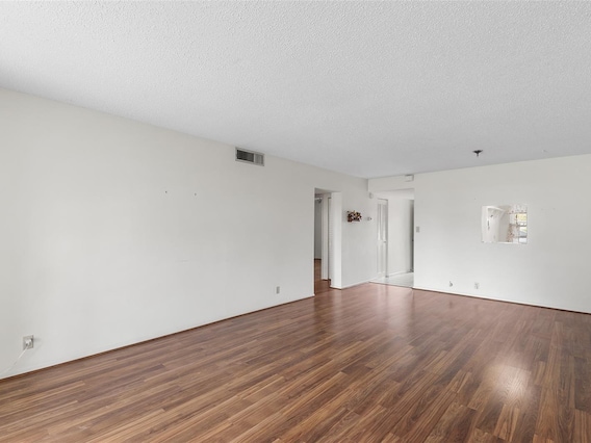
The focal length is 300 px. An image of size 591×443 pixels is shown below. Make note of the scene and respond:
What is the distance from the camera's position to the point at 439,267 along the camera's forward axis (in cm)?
643

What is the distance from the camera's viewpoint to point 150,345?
3570 millimetres

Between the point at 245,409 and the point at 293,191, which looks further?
the point at 293,191

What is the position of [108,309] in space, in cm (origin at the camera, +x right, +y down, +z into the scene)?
(-207, 98, 338)

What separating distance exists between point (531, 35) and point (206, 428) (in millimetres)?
3342

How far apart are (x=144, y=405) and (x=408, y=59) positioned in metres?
3.29

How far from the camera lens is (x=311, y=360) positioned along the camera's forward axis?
10.3 feet

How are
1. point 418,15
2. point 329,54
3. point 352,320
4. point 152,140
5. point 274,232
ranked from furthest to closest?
point 274,232 > point 352,320 > point 152,140 > point 329,54 > point 418,15

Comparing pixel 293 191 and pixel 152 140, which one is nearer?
pixel 152 140

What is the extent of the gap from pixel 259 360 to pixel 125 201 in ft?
7.71

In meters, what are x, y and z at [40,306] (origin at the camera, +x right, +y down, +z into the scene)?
(-2.47, 0.82, 2.95)

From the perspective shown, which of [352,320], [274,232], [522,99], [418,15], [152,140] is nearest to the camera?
[418,15]

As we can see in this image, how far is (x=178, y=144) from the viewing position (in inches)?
158

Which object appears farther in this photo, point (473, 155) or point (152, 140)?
point (473, 155)

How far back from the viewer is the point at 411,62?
2228mm

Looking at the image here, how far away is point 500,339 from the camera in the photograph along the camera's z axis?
3712mm

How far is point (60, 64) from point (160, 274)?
93.4 inches

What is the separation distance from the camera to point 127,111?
3345mm

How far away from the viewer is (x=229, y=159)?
4620 millimetres

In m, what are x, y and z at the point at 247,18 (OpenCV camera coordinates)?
(-0.28, -1.20, 1.79)

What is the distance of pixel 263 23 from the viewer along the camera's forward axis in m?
1.83

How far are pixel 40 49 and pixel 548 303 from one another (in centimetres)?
735

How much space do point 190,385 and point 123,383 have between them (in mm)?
615
